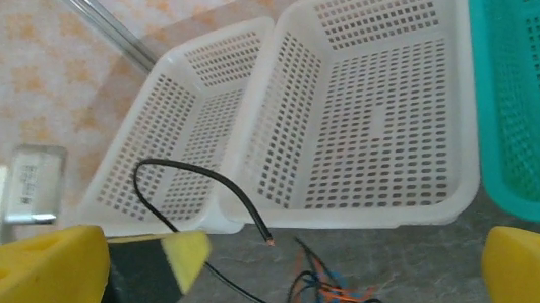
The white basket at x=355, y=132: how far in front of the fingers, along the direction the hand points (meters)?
0.377
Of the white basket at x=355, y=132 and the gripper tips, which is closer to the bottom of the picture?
the gripper tips
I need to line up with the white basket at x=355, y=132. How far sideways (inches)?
3.1 to the right
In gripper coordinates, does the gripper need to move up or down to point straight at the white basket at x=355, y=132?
down
